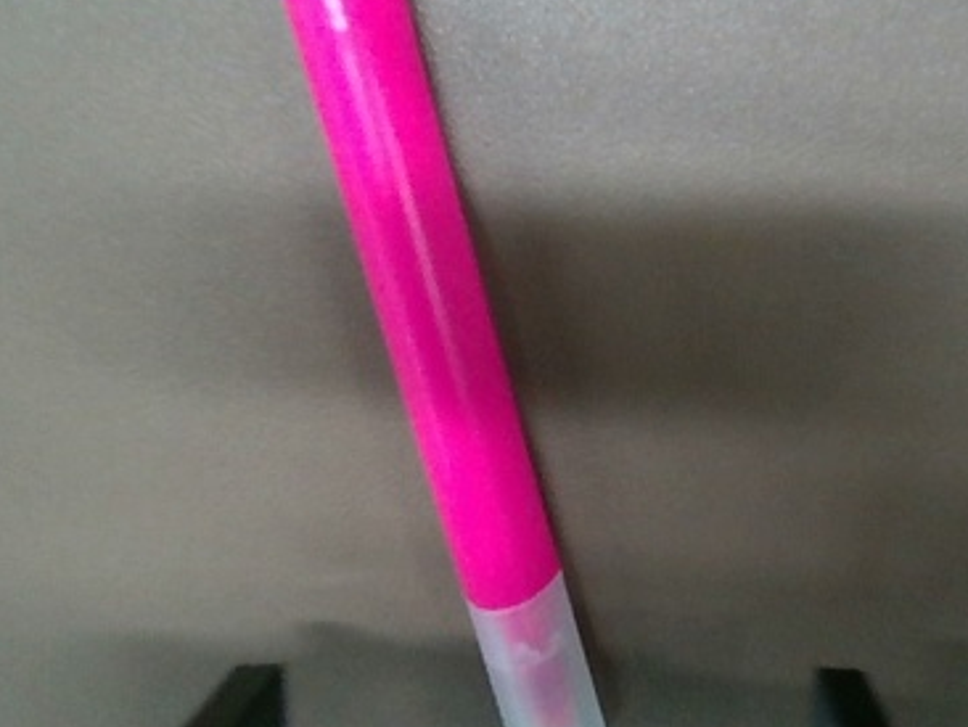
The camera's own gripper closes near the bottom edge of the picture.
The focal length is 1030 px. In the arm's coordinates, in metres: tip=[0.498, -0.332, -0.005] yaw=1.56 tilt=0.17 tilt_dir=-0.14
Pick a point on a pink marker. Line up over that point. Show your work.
Pink marker: pixel (443, 387)
Spot straight below the gripper: (549, 702)
Gap right in the image: about -0.013 m
Gap up in the image: about 0.056 m
Image right, in the arm's axes = (cos(yaw), sin(yaw)) = (cos(1.56), sin(1.56)) = (0.011, 1.000)
Image up, in the arm's axes = (-sin(yaw), cos(yaw)) = (-1.000, 0.011)
Move = gap right * image right + gap up * image up = -0.013 * (0.011, 1.000) + 0.056 * (-1.000, 0.011) = (-0.056, -0.012) m
New position = tip + move = (0.498, -0.332) + (-0.056, -0.012) = (0.442, -0.344) m
Length of the move = sqrt((-0.056)^2 + (-0.012)^2) = 0.057 m
Lined up before the move (within 0.02 m)? 0.057 >= 0.02, so no
